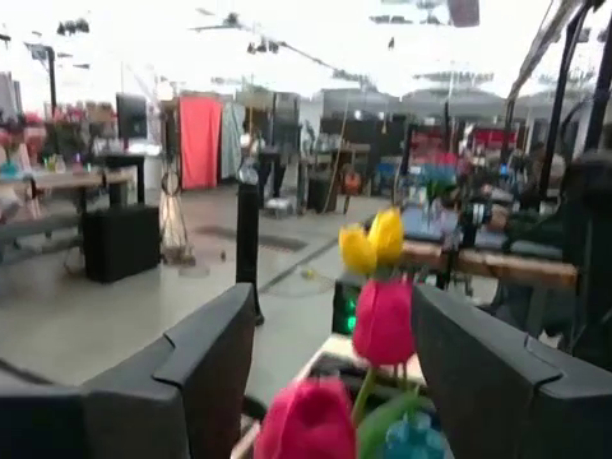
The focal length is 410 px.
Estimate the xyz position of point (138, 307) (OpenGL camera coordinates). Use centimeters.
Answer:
(-120.4, -56.3, -293.4)

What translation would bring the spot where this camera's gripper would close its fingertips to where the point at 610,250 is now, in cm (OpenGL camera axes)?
(36.4, -0.6, -39.7)

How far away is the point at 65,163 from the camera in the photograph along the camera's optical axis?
334.4cm

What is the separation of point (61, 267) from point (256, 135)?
3000mm

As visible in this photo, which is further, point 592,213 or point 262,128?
point 262,128

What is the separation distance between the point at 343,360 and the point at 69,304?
2829 mm

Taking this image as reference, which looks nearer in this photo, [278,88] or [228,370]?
[228,370]

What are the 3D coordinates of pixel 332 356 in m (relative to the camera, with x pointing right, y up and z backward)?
(0.047, -0.228, -0.743)

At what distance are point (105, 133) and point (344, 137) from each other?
120.40 inches

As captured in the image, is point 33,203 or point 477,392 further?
point 33,203

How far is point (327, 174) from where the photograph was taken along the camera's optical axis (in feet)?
18.87

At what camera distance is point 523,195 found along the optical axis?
2.14 m

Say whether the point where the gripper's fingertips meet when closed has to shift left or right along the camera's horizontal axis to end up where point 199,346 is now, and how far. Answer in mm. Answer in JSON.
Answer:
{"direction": "left", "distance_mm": 27}

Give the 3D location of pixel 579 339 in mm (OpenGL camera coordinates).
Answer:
(341, -138, -515)

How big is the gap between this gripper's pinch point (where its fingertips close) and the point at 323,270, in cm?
387.4

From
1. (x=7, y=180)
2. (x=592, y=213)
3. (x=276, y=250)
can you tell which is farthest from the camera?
(x=276, y=250)

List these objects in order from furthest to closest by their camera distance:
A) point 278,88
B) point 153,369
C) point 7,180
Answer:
1. point 278,88
2. point 7,180
3. point 153,369

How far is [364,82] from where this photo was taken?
5373 millimetres

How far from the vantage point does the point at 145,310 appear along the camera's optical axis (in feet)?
9.59

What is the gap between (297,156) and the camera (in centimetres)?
571.3

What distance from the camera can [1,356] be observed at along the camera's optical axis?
2.23 meters

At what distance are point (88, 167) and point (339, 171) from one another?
325.1cm

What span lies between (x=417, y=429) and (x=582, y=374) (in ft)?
1.46

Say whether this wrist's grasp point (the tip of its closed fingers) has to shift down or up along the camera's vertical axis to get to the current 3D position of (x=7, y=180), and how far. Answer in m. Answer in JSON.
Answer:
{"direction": "up", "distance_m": 0.355}

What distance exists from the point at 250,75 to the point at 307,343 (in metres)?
4.00

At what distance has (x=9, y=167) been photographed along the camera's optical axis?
2.94 meters

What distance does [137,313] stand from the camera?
2867 mm
